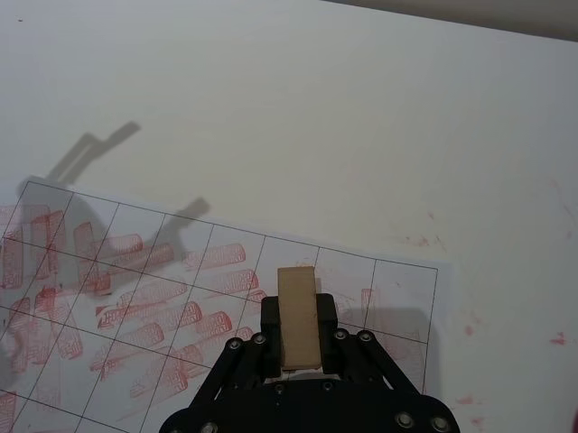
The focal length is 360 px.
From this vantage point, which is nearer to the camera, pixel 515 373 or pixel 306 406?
pixel 306 406

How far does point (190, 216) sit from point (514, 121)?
0.21 m

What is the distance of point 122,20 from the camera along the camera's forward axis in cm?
28.0

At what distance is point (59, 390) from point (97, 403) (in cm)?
2.5

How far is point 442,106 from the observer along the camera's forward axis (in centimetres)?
22.8

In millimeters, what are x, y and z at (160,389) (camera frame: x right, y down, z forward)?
(-67, 92, 188)

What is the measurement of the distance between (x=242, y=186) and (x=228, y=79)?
8.2 centimetres

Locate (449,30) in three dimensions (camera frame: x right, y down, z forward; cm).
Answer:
(11.3, -13.0, 24.5)

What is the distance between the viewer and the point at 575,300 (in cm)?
18.7

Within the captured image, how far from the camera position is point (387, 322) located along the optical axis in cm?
18.9

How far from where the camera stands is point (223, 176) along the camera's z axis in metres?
0.23

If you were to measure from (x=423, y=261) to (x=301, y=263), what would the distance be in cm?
6.9

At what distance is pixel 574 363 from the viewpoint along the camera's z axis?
0.17 metres

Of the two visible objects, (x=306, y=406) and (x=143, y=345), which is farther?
(x=143, y=345)

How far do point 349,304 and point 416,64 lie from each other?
0.17m

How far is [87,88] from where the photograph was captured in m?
0.26

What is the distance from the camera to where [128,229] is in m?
0.22

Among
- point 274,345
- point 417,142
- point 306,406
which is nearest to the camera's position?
point 306,406

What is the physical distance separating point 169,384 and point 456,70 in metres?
0.26

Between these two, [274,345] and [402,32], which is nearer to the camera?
[274,345]

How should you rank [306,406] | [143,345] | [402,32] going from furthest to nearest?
[402,32] > [143,345] > [306,406]

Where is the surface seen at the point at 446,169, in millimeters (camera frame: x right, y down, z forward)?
(97, -29, 216)

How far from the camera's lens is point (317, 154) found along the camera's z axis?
0.744ft
